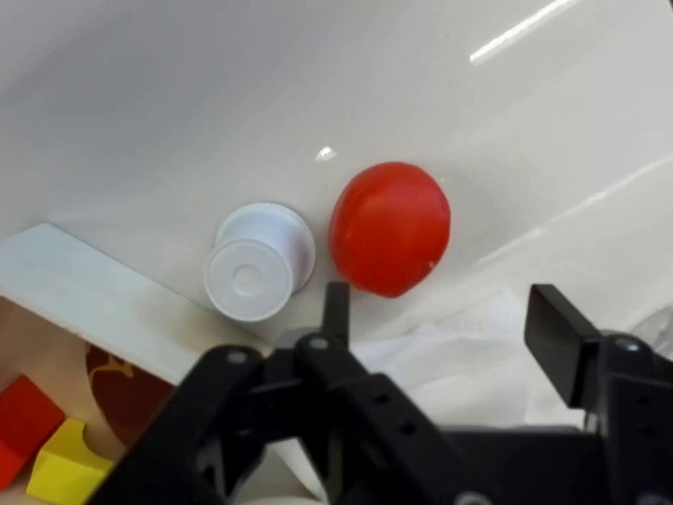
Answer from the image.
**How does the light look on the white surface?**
Bright, with shiny glare streaks

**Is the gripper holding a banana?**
No, there is no banana in the gripper.

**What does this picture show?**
A black gripper is over a shiny white surface with a round red object, a small white spool-shaped object, and an open box with red and yellow pieces in it.

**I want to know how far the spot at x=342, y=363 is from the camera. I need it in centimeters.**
11.3

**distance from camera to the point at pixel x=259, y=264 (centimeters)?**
21.2

